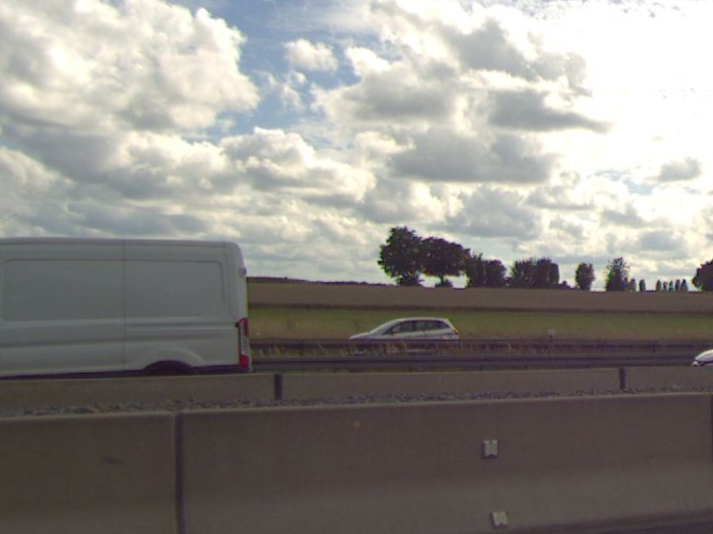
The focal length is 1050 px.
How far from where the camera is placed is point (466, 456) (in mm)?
6401

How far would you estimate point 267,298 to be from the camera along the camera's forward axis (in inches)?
591

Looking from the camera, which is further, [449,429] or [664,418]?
[664,418]

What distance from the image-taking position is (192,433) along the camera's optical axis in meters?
5.98

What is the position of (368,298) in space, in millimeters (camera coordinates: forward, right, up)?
(15452, 195, -440)

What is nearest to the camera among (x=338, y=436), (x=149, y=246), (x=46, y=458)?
(x=46, y=458)

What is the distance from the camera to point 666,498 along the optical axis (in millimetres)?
6662

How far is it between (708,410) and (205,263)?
905 cm

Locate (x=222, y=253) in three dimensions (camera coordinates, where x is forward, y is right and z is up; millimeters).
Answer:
(14935, -1703, 170)

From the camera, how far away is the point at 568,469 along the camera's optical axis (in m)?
6.62

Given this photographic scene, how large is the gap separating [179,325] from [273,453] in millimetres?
8712

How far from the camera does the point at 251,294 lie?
14966 mm

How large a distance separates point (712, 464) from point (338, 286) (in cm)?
888

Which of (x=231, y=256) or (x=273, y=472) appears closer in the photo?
(x=273, y=472)

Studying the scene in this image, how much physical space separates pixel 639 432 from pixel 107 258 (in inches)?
366

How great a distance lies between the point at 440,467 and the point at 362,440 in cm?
50

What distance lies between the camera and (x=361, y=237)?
15547 millimetres

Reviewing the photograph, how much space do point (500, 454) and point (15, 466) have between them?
263 centimetres

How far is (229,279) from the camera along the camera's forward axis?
1492cm

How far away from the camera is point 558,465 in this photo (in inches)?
259

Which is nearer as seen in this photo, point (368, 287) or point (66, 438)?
point (66, 438)

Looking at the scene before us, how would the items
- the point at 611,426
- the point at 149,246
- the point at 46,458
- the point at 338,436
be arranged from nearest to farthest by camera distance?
the point at 46,458 < the point at 338,436 < the point at 611,426 < the point at 149,246

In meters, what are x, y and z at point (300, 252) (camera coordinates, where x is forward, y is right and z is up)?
(15.23, -0.71, 0.18)
